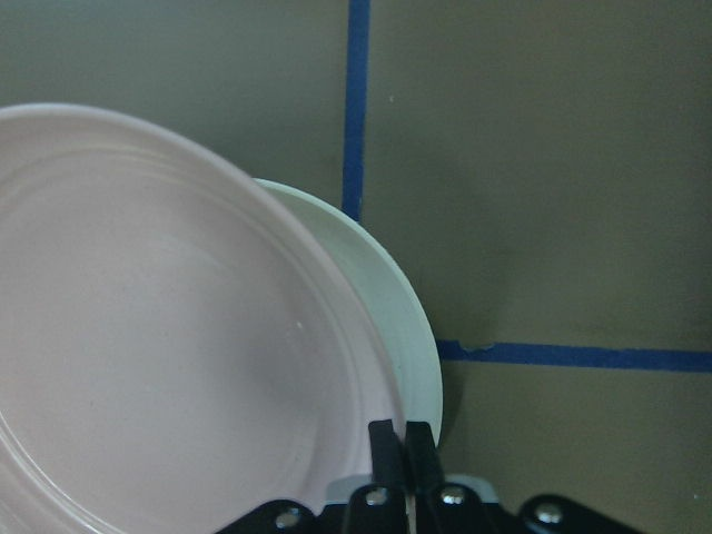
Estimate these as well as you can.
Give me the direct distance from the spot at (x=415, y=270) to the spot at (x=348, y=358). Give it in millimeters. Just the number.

91

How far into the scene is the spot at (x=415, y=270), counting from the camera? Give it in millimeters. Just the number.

251

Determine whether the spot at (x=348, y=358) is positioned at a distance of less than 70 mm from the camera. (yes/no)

no

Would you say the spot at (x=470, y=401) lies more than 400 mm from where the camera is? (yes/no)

no

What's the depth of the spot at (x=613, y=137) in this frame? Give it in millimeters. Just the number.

236

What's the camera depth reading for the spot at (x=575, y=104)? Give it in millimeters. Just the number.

237

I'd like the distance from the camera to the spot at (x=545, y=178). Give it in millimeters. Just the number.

241

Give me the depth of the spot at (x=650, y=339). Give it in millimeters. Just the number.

242

